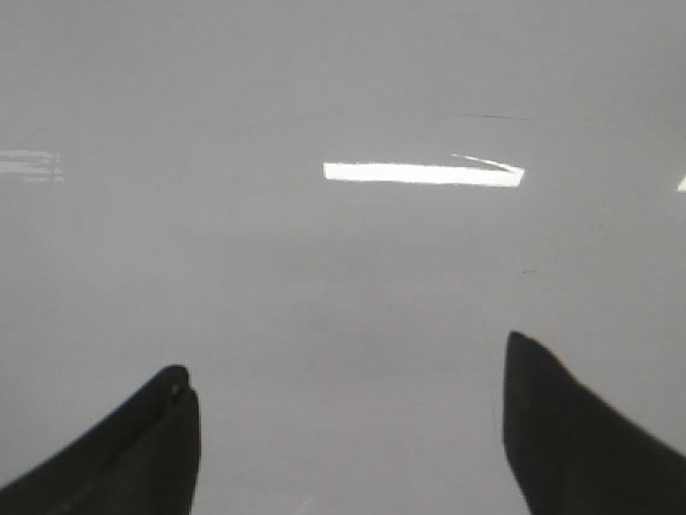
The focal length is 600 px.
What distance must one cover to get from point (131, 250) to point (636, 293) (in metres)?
0.333

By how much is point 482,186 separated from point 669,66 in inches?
5.40

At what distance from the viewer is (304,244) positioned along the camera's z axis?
0.397 metres

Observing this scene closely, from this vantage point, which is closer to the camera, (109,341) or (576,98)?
(576,98)

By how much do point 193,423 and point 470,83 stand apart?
325 millimetres

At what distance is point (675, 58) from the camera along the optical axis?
1.232 feet

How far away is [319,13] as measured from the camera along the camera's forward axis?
385 mm

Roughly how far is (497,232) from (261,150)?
164mm

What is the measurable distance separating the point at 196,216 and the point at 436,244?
0.161 meters

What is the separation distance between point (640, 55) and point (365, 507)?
1.130 ft

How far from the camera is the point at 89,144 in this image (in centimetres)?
40.0

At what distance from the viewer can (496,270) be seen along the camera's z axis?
391mm

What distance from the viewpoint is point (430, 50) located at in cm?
38.3

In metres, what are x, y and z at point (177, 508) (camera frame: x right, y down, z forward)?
(-0.029, 0.044, 0.106)

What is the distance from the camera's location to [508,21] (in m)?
0.380

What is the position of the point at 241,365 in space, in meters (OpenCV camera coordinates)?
(-0.068, 0.073, 0.406)

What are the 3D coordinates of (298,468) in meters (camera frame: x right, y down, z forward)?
(-0.030, 0.143, 0.411)

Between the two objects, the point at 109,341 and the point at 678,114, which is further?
the point at 109,341

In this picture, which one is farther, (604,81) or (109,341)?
(109,341)

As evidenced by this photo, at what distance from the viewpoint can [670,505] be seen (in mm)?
76

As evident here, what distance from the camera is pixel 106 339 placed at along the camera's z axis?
0.410 meters
